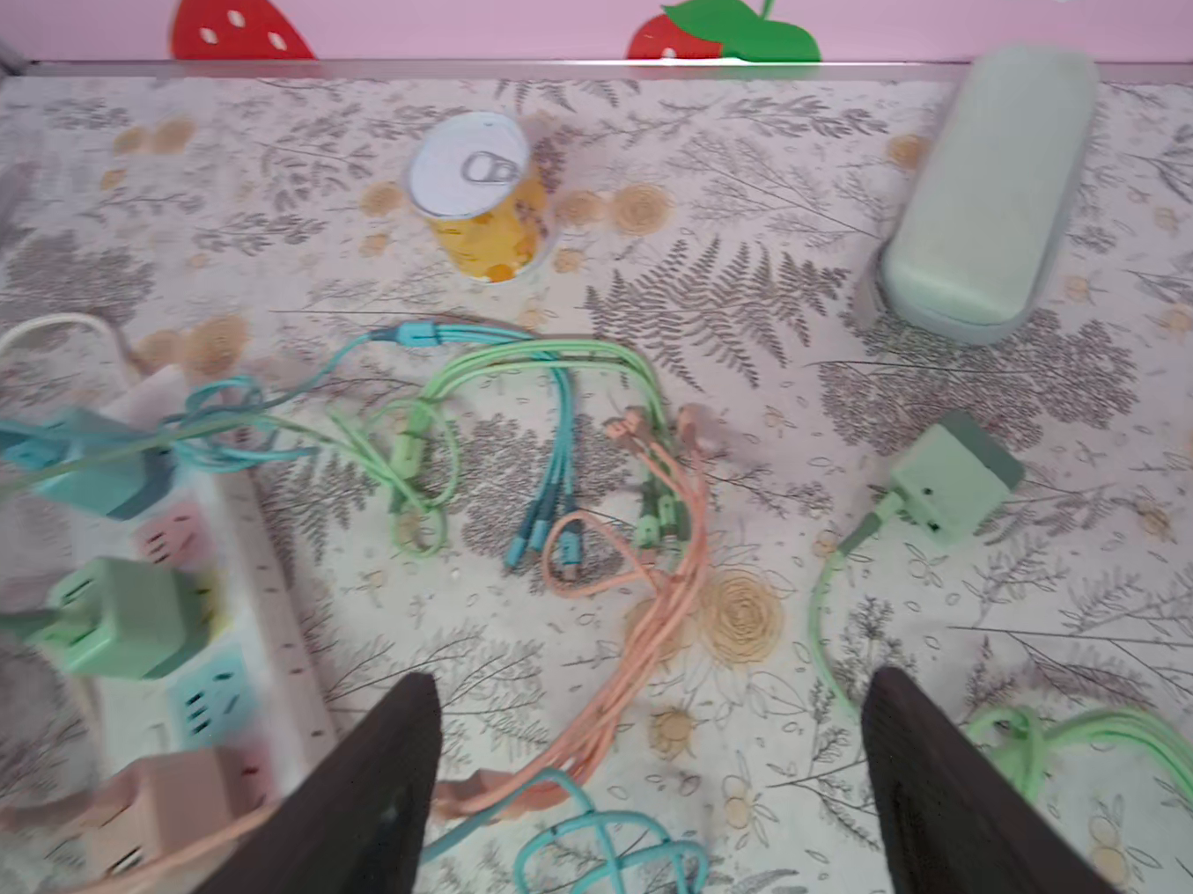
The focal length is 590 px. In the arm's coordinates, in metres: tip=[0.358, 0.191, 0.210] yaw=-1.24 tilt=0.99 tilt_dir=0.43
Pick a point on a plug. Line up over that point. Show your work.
Plug: pixel (959, 476)
Where the gripper would land: (711, 720)
Error right in the image: about 0.117 m
Error up in the image: about 0.088 m
Image right, in the arm's axes = (cos(yaw), sin(yaw)) = (cos(-1.24), sin(-1.24)) = (0.325, -0.946)
Image up, in the arm's axes = (-sin(yaw), cos(yaw)) = (0.946, 0.325)
Move = error right * image right + error up * image up = 0.117 * (0.325, -0.946) + 0.088 * (0.946, 0.325) = (0.121, -0.082) m
New position = tip + move = (0.358, 0.191) + (0.121, -0.082) = (0.479, 0.109) m
Distance to move = sqrt(0.121^2 + (-0.082)^2) = 0.146 m
Lined up before the move (within 0.02 m)? 0.146 >= 0.02, so no
